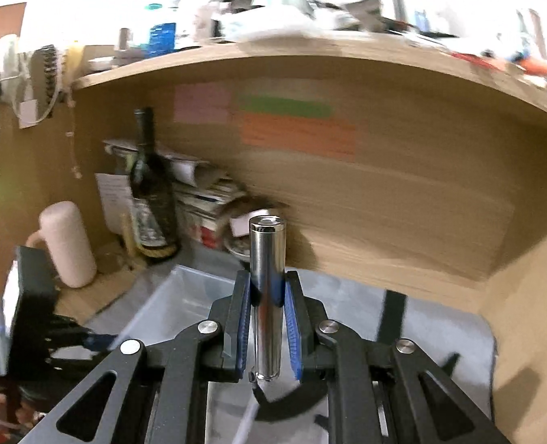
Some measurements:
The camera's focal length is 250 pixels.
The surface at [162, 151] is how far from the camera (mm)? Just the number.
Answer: 398
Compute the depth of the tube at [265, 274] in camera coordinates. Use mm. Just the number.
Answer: 109
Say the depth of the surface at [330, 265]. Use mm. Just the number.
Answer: 482
